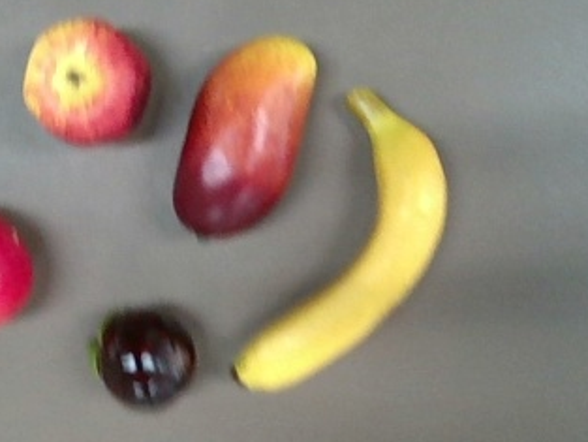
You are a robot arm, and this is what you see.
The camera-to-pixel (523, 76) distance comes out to 0.454 meters.
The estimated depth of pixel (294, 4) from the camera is 0.445 meters.
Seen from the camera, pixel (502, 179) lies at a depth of 0.460 meters.
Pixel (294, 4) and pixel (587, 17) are 0.171 meters apart.
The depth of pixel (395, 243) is 0.425 meters.
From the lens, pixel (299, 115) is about 0.414 meters away.
